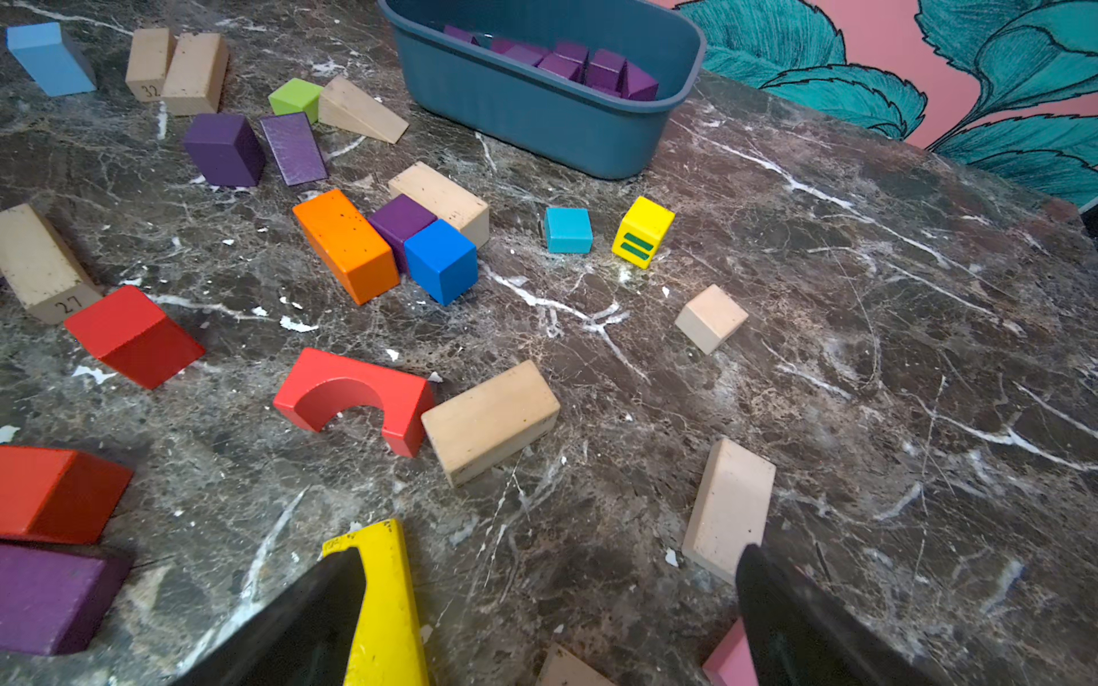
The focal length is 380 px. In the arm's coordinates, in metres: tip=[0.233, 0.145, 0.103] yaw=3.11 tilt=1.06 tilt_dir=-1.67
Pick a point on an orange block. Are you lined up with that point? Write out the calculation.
Orange block: at (349, 244)
Spot straight below the gripper: (518, 598)
Gap right in the picture ≈ -0.108 m
Gap up in the picture ≈ 0.158 m
Picture right, in the arm's axes = (cos(yaw), sin(yaw)) = (cos(3.11), sin(3.11)) = (-1.000, 0.032)
Picture up, in the arm's axes = (-sin(yaw), cos(yaw)) = (-0.032, -1.000)
Move = gap right * picture right + gap up * picture up = -0.108 * (-1.000, 0.032) + 0.158 * (-0.032, -1.000) = (0.103, -0.161) m
Goal = tip + move = (0.233, 0.145) + (0.103, -0.161) = (0.336, -0.016) m
Distance to move = sqrt(0.103^2 + (-0.161)^2) = 0.191 m
Lined up (within 0.02 m)? 0.191 >= 0.02, so no
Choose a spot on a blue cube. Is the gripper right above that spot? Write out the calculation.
Blue cube: at (440, 253)
Spot straight below the gripper: (518, 598)
Gap right in the picture ≈ -0.056 m
Gap up in the picture ≈ 0.156 m
Picture right, in the arm's axes = (cos(yaw), sin(yaw)) = (cos(3.11), sin(3.11)) = (-1.000, 0.032)
Picture up, in the arm's axes = (-sin(yaw), cos(yaw)) = (-0.032, -1.000)
Move = gap right * picture right + gap up * picture up = -0.056 * (-1.000, 0.032) + 0.156 * (-0.032, -1.000) = (0.051, -0.158) m
Goal = tip + move = (0.233, 0.145) + (0.051, -0.158) = (0.284, -0.013) m
Distance to move = sqrt(0.051^2 + (-0.158)^2) = 0.166 m
Lined up (within 0.02 m)? 0.166 >= 0.02, so no
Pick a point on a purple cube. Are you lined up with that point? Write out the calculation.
Purple cube: at (223, 148)
Spot straight below the gripper: (518, 598)
Gap right in the picture ≈ -0.204 m
Gap up in the picture ≈ 0.225 m
Picture right, in the arm's axes = (cos(yaw), sin(yaw)) = (cos(3.11), sin(3.11)) = (-1.000, 0.032)
Picture up, in the arm's axes = (-sin(yaw), cos(yaw)) = (-0.032, -1.000)
Move = gap right * picture right + gap up * picture up = -0.204 * (-1.000, 0.032) + 0.225 * (-0.032, -1.000) = (0.197, -0.232) m
Goal = tip + move = (0.233, 0.145) + (0.197, -0.232) = (0.430, -0.087) m
Distance to move = sqrt(0.197^2 + (-0.232)^2) = 0.304 m
Lined up (within 0.02 m)? 0.304 >= 0.02, so no
